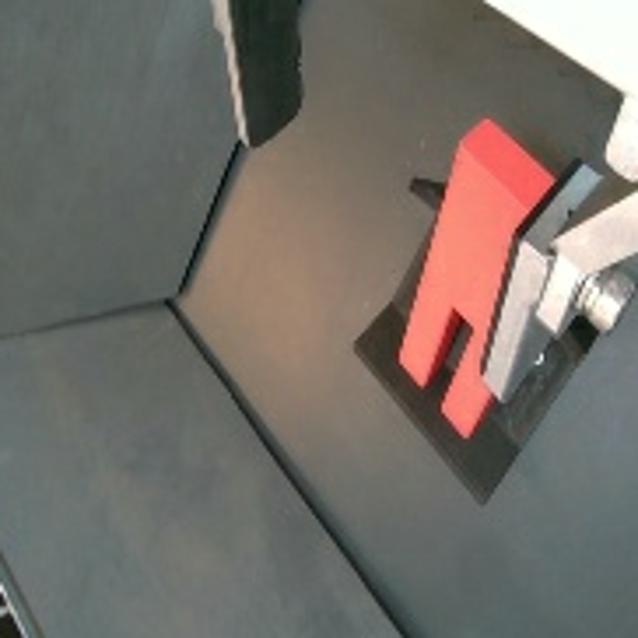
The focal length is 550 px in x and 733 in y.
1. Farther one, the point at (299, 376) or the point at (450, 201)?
the point at (299, 376)
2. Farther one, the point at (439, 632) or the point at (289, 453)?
the point at (289, 453)
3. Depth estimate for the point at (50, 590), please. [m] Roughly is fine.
approximately 0.44 m
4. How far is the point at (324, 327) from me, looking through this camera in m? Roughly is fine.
approximately 0.44 m
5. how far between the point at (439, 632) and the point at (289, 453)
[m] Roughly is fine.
approximately 0.16 m
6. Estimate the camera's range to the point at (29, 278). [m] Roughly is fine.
approximately 0.50 m
